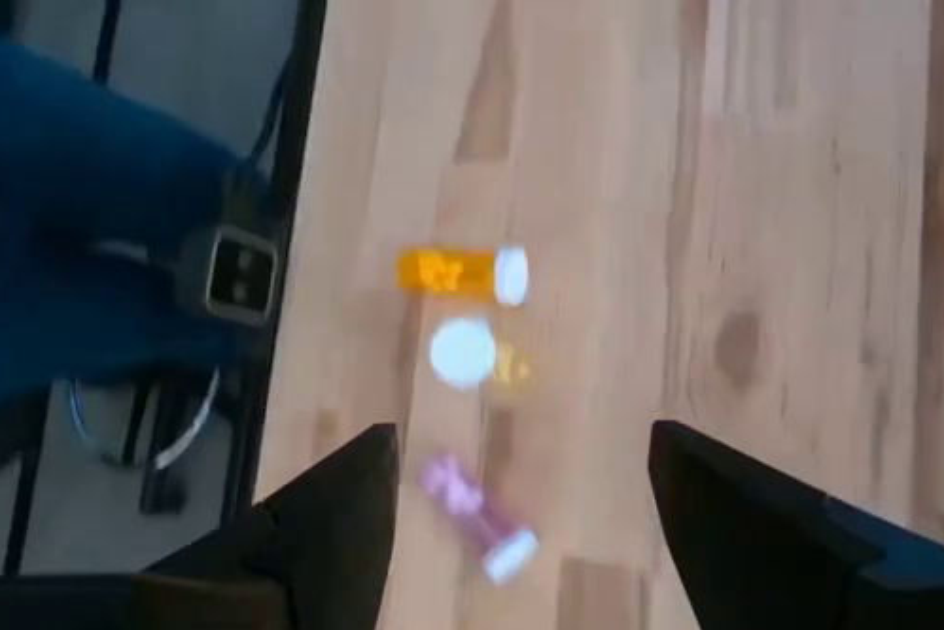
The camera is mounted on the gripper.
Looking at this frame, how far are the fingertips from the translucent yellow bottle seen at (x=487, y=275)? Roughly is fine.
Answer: 196 millimeters
